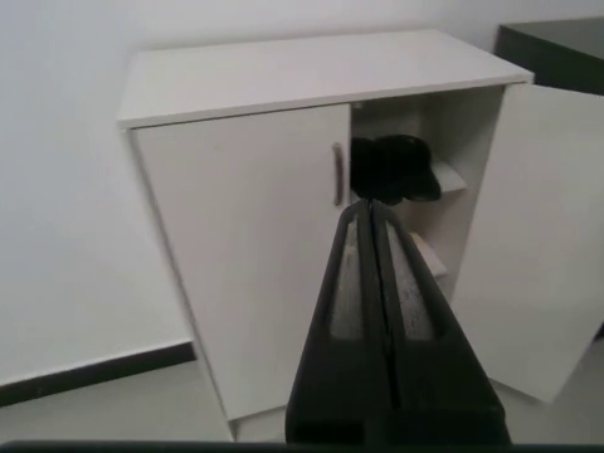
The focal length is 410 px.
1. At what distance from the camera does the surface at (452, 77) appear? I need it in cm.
53.0 centimetres
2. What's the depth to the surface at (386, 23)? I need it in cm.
74.9 centimetres
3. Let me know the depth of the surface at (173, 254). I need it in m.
0.566 metres
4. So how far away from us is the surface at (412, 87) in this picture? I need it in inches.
20.0 inches
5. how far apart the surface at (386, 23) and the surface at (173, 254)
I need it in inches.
21.9 inches
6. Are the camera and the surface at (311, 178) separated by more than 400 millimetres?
Yes
